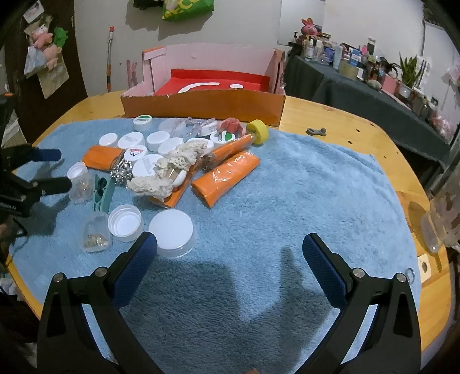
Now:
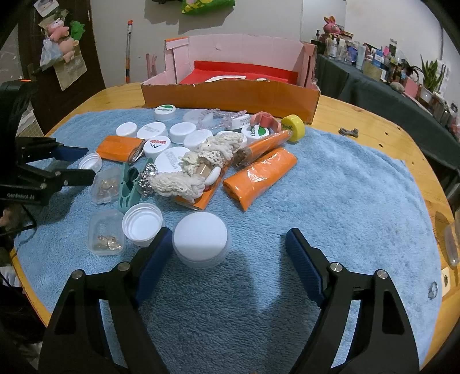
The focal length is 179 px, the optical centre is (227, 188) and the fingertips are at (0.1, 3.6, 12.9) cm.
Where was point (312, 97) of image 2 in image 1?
[277, 102]
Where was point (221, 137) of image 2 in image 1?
[187, 145]
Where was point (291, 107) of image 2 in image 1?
[258, 112]
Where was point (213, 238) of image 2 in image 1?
[181, 231]
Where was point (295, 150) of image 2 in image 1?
[259, 152]
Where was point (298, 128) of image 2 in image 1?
[261, 131]
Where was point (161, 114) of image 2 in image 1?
[139, 124]
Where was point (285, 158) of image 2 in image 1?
[248, 160]
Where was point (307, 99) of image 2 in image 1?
[273, 103]
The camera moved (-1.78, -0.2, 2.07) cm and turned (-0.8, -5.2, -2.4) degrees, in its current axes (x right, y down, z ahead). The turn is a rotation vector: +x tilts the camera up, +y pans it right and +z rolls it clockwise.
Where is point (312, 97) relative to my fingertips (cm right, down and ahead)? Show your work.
Match in image 1: (277, 102)
Lens distortion: too large to triangulate
Depth by eye: about 18.5 cm
Right of the camera: about 10.6 cm
Down from the camera: about -11.4 cm
Offset = (right, down, depth) - fingertips = (10.6, -11.4, 18.5) - (0.1, 3.6, 12.9) = (10.5, -15.0, 5.6) cm
Would closing now pinch that exact spot? no
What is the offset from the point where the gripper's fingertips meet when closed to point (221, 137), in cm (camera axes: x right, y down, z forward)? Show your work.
Match in image 1: (187, 145)
Lens distortion: too large to triangulate
Depth by eye: about 13.7 cm
Right of the camera = (x - centre x) * depth / focal length = (221 - 227) * 13.7 / 179 = -0.5 cm
Down from the camera = (y - centre y) * depth / focal length = (137 - 188) * 13.7 / 179 = -3.9 cm
Offset = (right, down, depth) - fingertips = (-0.5, -3.9, 13.7) - (0.1, 3.6, 12.9) = (-0.6, -7.5, 0.8) cm
Would closing now pinch that exact spot? no
